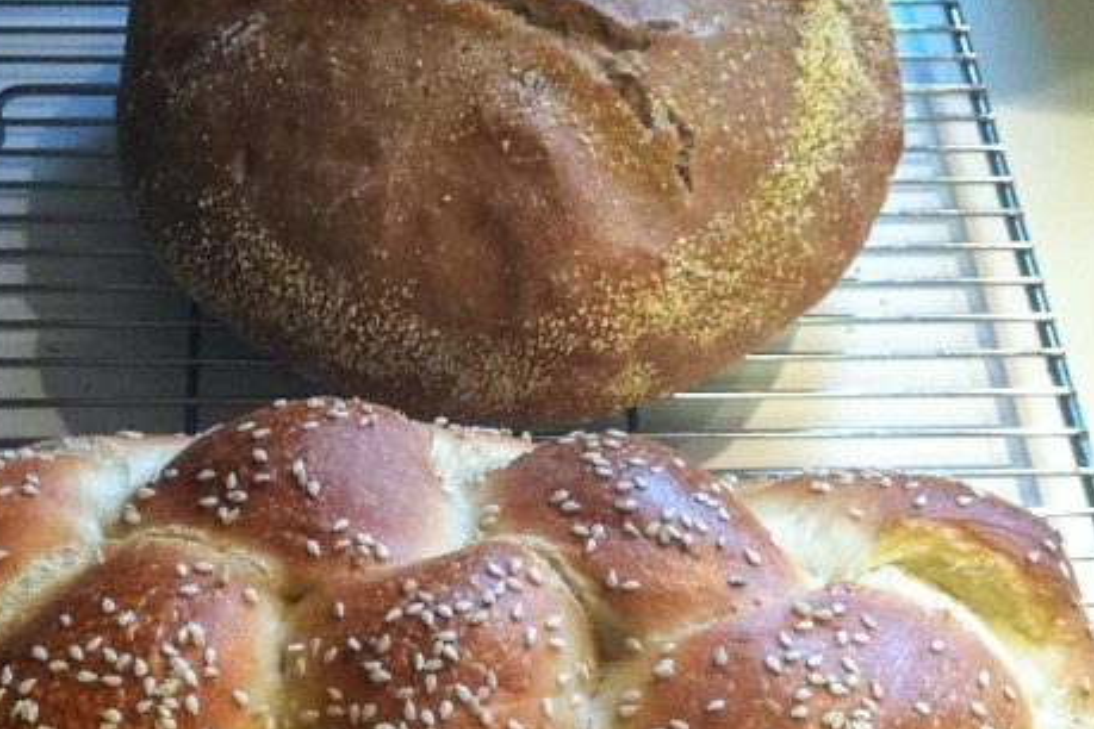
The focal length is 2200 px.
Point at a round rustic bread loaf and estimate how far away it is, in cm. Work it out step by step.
Location: (506, 91)
Opposite edges: (127, 84), (899, 106)
Span in pixels = √((899 − 127)² + (106 − 84)²) = 772 px
Actual span ≈ 19.5 cm
Distance = focal length × actual span / span in pixels = 2200 × 19.5 / 772 = 55.6 cm
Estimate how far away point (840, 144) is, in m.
0.565
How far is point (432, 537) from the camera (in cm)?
47.5
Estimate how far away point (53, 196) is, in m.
0.637
